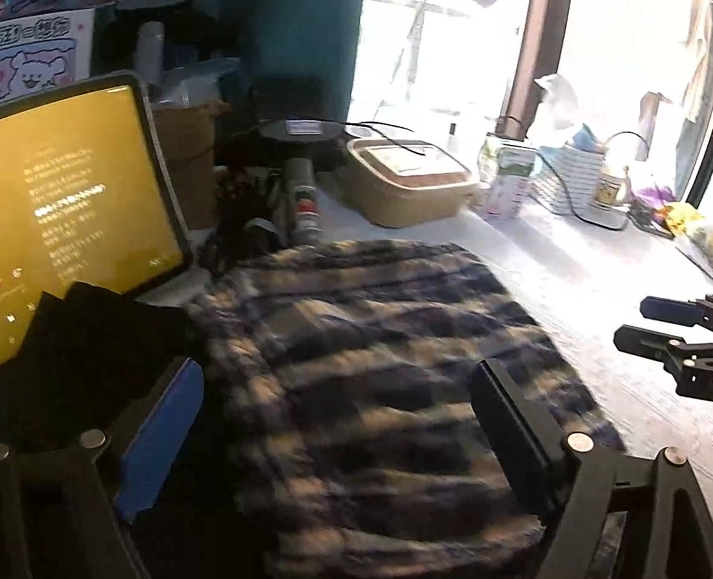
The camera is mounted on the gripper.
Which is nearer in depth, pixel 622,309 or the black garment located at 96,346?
The black garment located at 96,346
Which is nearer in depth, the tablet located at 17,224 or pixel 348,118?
The tablet located at 17,224
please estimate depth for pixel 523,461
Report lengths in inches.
2.9 inches
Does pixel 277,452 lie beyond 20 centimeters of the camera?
No
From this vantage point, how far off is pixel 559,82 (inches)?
19.5 inches
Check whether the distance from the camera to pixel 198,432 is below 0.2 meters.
Yes
